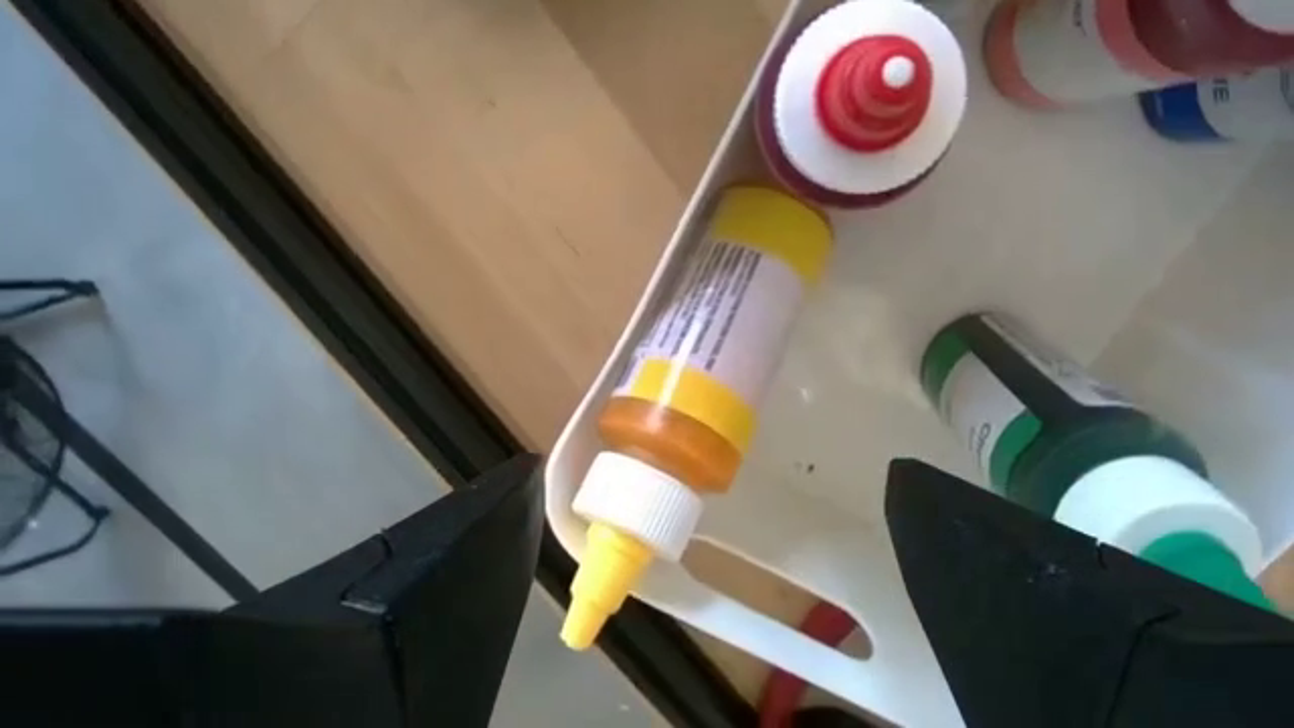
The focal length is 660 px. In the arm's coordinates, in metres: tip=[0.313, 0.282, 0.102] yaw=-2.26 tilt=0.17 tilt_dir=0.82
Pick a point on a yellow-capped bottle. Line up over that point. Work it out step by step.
Yellow-capped bottle: pixel (702, 360)
Spot straight below the gripper: (728, 407)
Error right in the image ≈ -0.006 m
Error up in the image ≈ 0.008 m
Image right, in the arm's axes = (cos(yaw), sin(yaw)) = (cos(-2.26), sin(-2.26)) = (-0.636, -0.772)
Image up, in the arm's axes = (-sin(yaw), cos(yaw)) = (0.772, -0.636)
Move = error right × image right + error up × image up = -0.006 × (-0.636, -0.772) + 0.008 × (0.772, -0.636) = (0.010, 0.000) m
Goal = tip + move = (0.313, 0.282) + (0.010, 0.000) = (0.323, 0.282) m
Distance to move = √(0.010² + 0.000²) = 0.010 m
Lined up already (within 0.02 m)? 0.010 < 0.02, so yes
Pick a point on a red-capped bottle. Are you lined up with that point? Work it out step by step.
Red-capped bottle: pixel (868, 98)
Spot straight below the gripper: (728, 407)
Error right in the image ≈ 0.019 m
Error up in the image ≈ 0.059 m
Image right, in the arm's axes = (cos(yaw), sin(yaw)) = (cos(-2.26), sin(-2.26)) = (-0.636, -0.772)
Image up, in the arm's axes = (-sin(yaw), cos(yaw)) = (0.772, -0.636)
Move = error right × image right + error up × image up = 0.019 × (-0.636, -0.772) + 0.059 × (0.772, -0.636) = (0.033, -0.052) m
Goal = tip + move = (0.313, 0.282) + (0.033, -0.052) = (0.346, 0.230) m
Distance to move = √(0.033² + (-0.052)²) = 0.062 m
Lined up (within 0.02 m)? 0.062 ≥ 0.02, so no
